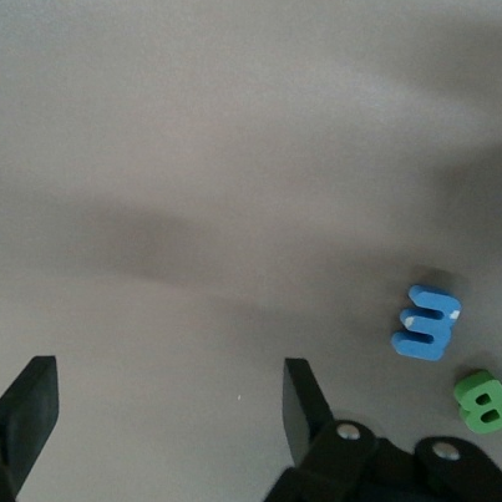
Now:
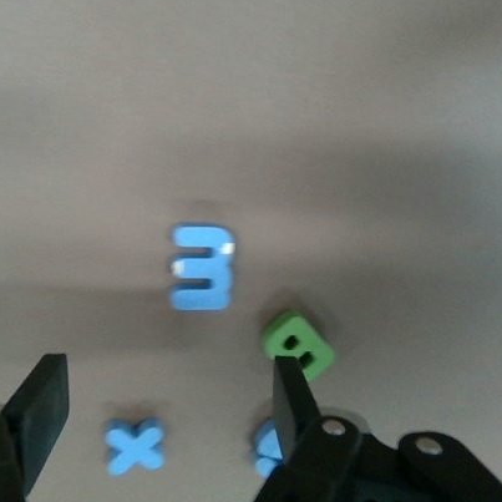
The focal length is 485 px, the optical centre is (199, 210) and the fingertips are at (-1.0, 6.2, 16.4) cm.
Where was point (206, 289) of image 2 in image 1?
[426, 343]
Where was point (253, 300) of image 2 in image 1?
[458, 357]
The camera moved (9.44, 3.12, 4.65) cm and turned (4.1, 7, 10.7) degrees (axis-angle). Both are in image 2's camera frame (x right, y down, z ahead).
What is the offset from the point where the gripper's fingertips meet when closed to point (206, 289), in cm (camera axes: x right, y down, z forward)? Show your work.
In image 1: (426, 343)
Lens distortion: small
With the camera's turn undone = (426, 343) rotated by (-4.1, -7, -10.7) degrees = (384, 335)
Disparity in x = 384 - 206 = 178 px
Pixels from centre = 384 - 199 = 185 px
Depth = (focal length * move right - pixels from centre * move ahead) / disparity = (485 * 9.44 - 185 * 4.65) / 178 = (4578.4 - 860.25) / 178 = 3718.15 / 178 = 20.9 cm
Right of the camera = (x - centre x) * depth / focal length = (206 - 199) * 20.9 / 485 = 0.3 cm
Down from the camera = (y - centre y) * depth / focal length = (289 - 210) * 20.9 / 485 = 3.4 cm
Offset = (right, down, depth) - fingertips = (0.3, 3.4, 20.9) - (-1.0, 6.2, 16.4) = (1.3, -2.8, 4.5) cm
Is that point where the fingertips would close? no
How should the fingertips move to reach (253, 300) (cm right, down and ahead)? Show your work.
In image 1: (458, 357)
Lens distortion: small
With the camera's turn undone = (458, 357) rotated by (-4.1, -7, -10.7) degrees = (415, 342)
Disparity in x = 415 - 253 = 162 px
Pixels from centre = 415 - 199 = 216 px
Depth = (focal length * move right - pixels from centre * move ahead) / disparity = (485 * 9.44 - 216 * 4.65) / 162 = (4578.4 - 1004.4) / 162 = 3574 / 162 = 22.1 cm
Right of the camera = (x - centre x) * depth / focal length = (253 - 199) * 22.1 / 485 = 2.5 cm
Down from the camera = (y - centre y) * depth / focal length = (300 - 210) * 22.1 / 485 = 4.1 cm
Offset = (right, down, depth) - fingertips = (2.5, 4.1, 22.1) - (-1.0, 6.2, 16.4) = (3.5, -2.1, 5.7) cm
Is that point where the fingertips would close? no
